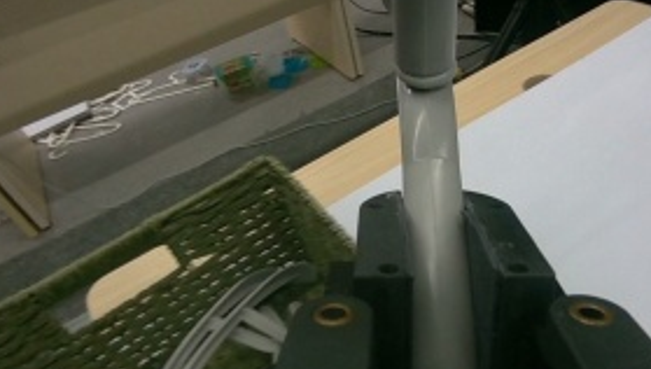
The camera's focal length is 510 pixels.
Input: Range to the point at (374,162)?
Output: 541 mm.
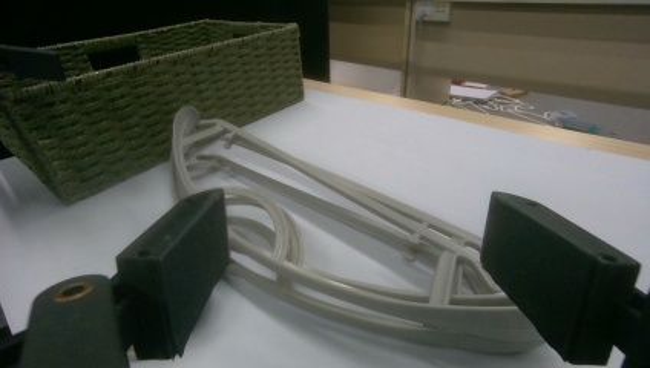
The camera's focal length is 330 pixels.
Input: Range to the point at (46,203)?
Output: 358 mm.
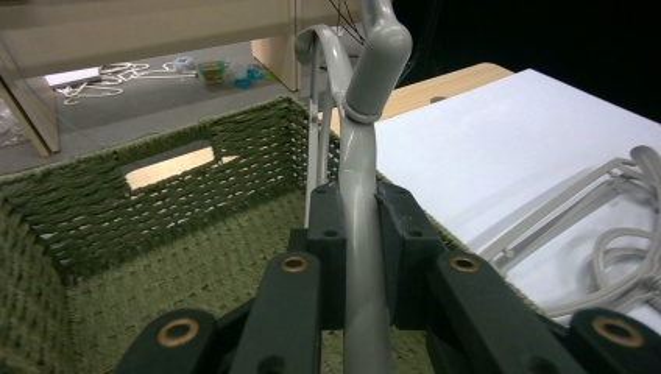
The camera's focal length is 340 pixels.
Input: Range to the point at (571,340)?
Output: 57 mm.
